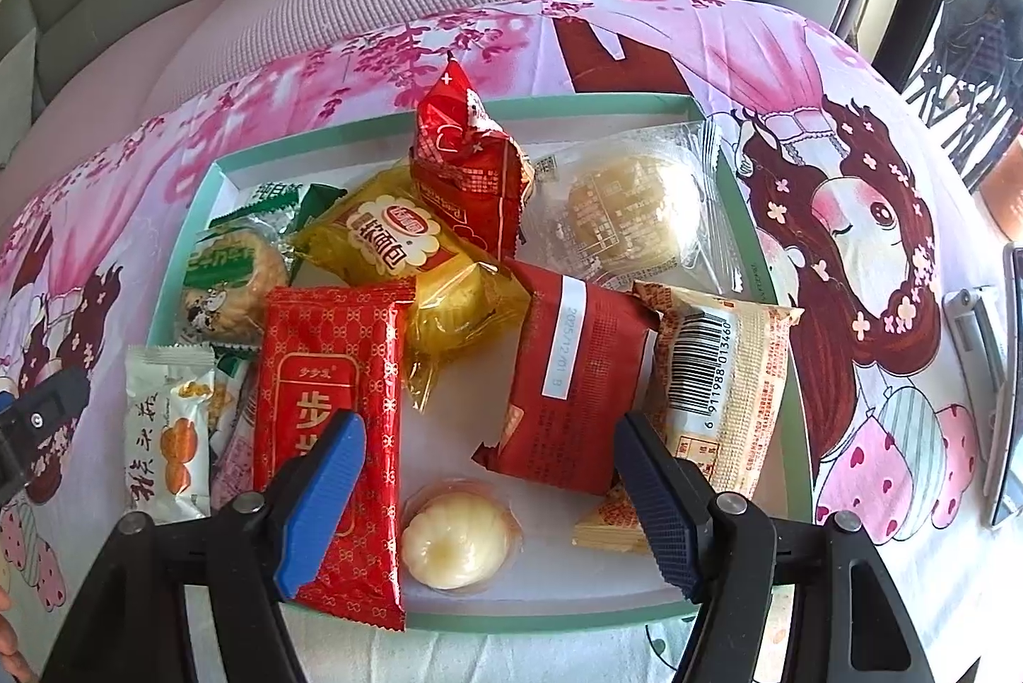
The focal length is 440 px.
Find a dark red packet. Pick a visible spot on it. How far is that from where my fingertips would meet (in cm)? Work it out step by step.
Where the fingertips would meet: pixel (488, 420), depth ≈ 12.9 cm
Dark red packet: pixel (568, 366), depth ≈ 13.4 cm
Forward = object depth − fingertip depth = 13.4 − 12.9 = 0.5 cm
Right of the fingertips ≈ 2.5 cm
Down from the fingertips ≈ -1.6 cm
Straight-line distance = √(forward² + right² + down²) = √(0.5² + 2.5² + (-1.6)²) = 3.0 cm
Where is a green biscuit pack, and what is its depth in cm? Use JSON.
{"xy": [230, 274], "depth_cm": 15.8}
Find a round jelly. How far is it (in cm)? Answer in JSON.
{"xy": [456, 537], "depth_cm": 11.8}
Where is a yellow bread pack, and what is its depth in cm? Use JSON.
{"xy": [406, 253], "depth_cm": 14.9}
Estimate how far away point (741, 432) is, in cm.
11.0
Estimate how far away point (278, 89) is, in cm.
29.9
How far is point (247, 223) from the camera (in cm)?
16.5
